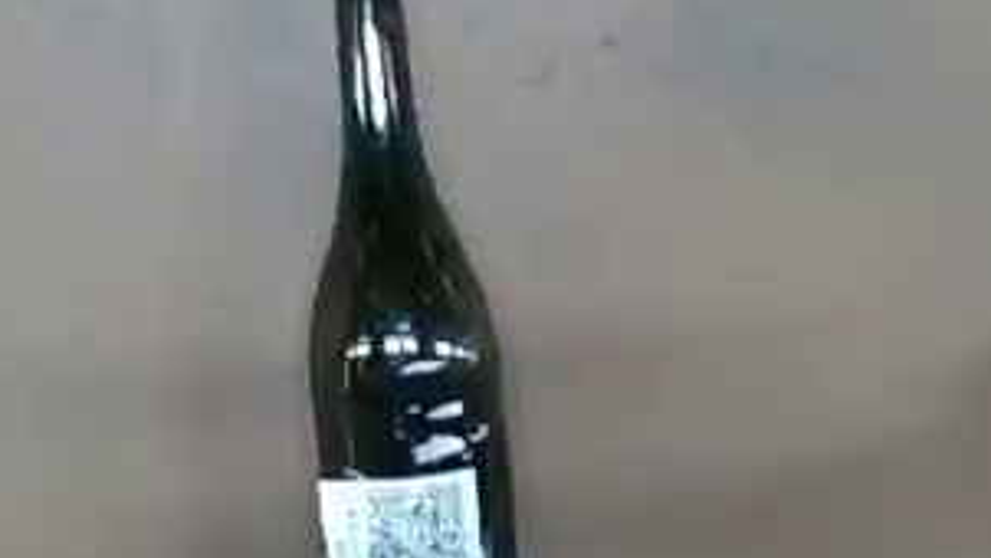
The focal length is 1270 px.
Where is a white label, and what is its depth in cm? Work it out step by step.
Position in the image: (405, 536)
Edges: (325, 540), (479, 528)
Size in pixels = sqrt((479 - 325)^2 + (540 - 528)^2) = 154 px
True size: about 6.6 cm
Distance = focal length * true size / size in pixels = 1270 * 6.6 / 154 = 54.4 cm
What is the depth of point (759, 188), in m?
0.600
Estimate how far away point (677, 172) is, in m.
0.596
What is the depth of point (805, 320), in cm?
61.6
